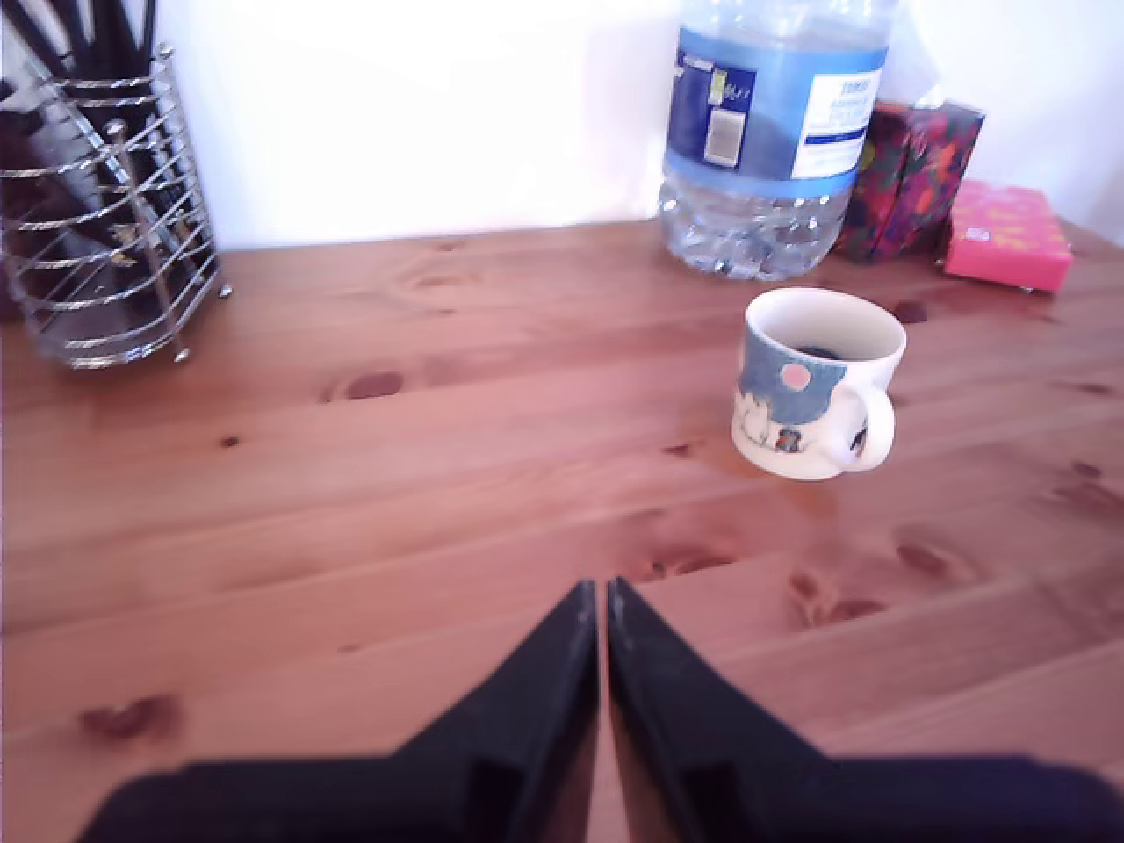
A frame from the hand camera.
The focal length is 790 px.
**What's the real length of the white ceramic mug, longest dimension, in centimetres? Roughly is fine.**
11 centimeters

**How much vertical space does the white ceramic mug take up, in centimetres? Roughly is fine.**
8 centimeters

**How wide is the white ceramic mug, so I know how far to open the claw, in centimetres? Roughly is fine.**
7 centimeters

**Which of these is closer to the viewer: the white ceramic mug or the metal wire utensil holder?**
The white ceramic mug

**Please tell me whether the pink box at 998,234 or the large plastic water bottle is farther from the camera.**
The pink box

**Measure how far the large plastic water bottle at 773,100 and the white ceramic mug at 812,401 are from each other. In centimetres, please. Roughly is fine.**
26 centimeters

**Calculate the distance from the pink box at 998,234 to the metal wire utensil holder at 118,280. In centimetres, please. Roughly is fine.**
66 centimeters

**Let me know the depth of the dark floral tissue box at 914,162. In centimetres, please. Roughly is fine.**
64 centimeters

